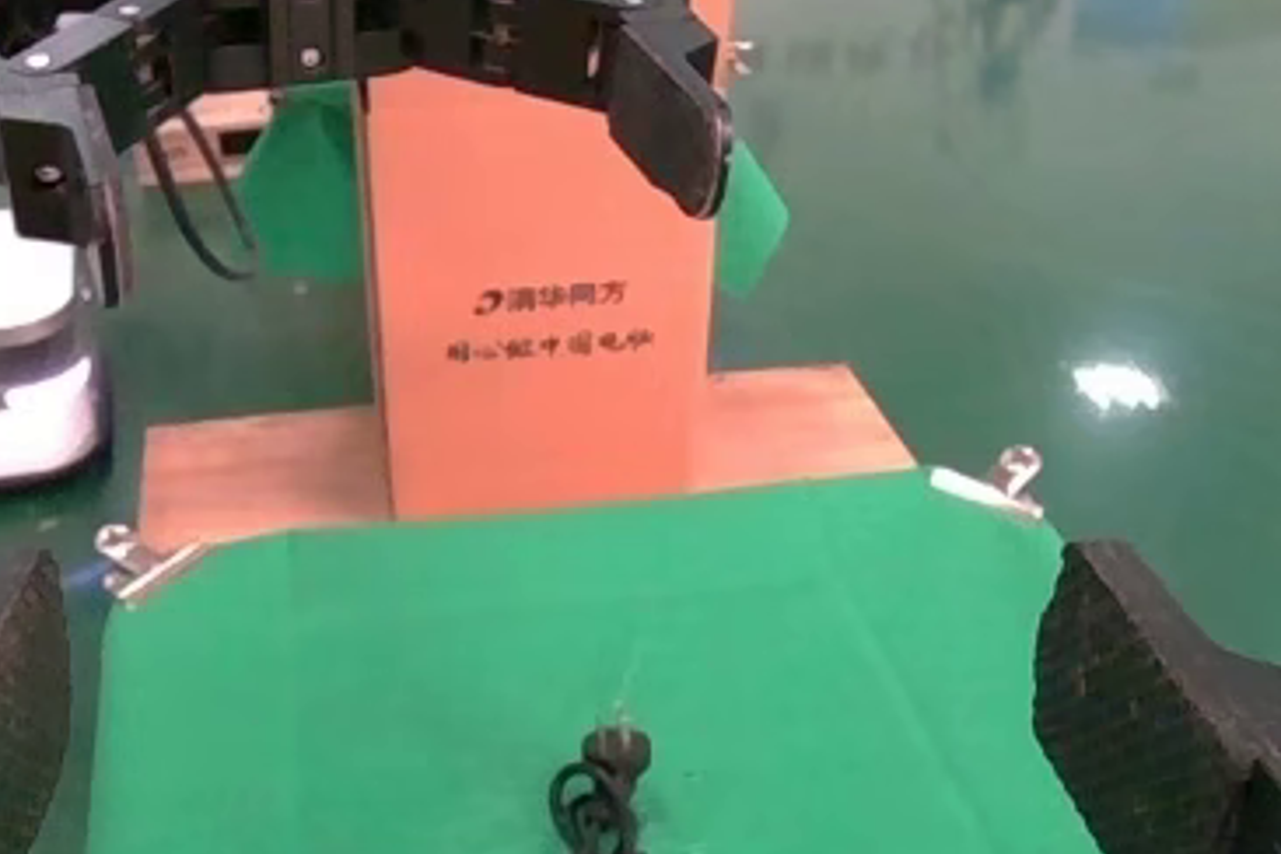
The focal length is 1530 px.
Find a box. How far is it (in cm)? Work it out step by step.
Pixel: (544, 264)
Edges: (372, 295), (708, 295)
Apparent size = 708 - 372 = 336 px
True size ≈ 34.9 cm
Depth = focal length * true size / apparent size = 1530 * 34.9 / 336 = 158.9 cm
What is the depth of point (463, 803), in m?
0.78
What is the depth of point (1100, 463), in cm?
180.9
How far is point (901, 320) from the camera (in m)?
2.10
